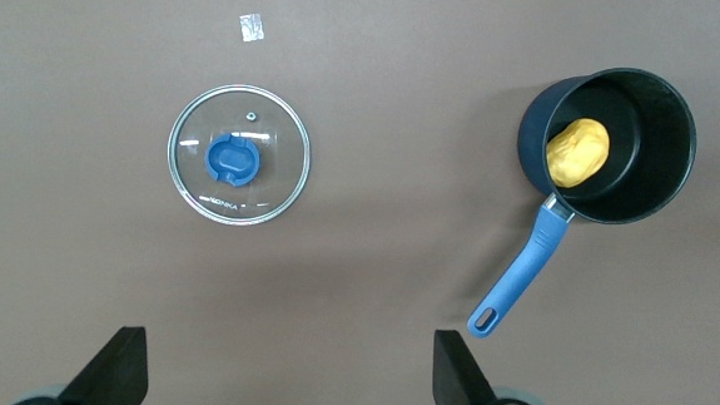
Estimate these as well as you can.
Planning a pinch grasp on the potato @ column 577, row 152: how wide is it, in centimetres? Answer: 5.9 cm
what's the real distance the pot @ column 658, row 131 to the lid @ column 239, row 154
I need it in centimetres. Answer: 48.9 cm
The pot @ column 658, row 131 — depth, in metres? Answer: 0.567 m
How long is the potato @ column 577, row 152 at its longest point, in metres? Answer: 0.087 m
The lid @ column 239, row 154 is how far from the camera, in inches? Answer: 21.3 in
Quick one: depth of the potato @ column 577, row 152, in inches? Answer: 21.8 in
